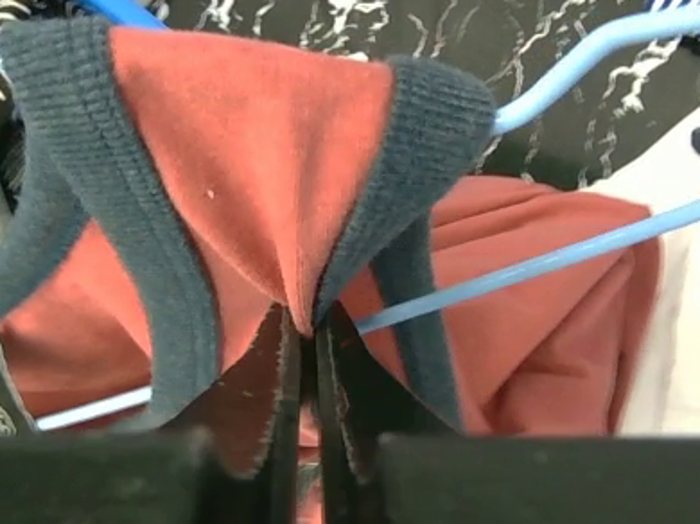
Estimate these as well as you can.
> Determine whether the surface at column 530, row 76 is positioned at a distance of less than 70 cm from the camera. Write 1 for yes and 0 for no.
1
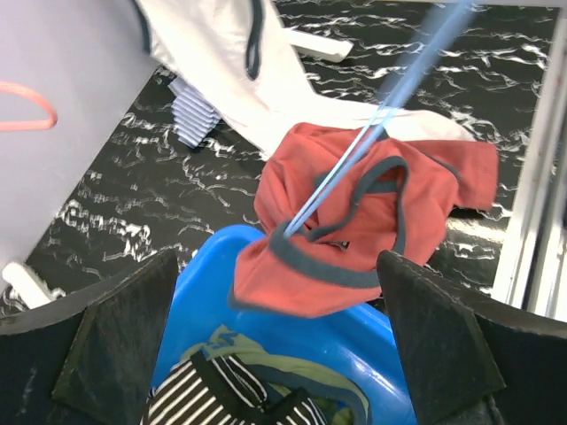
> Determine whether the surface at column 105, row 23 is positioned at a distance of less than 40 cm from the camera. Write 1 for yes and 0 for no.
0
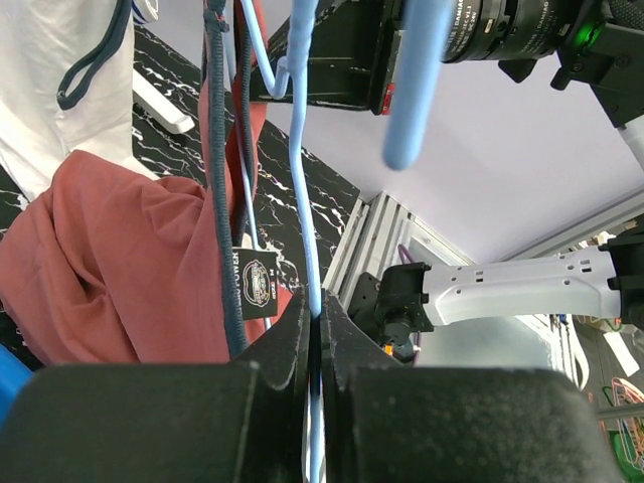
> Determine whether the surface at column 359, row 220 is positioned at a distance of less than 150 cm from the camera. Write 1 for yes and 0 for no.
1
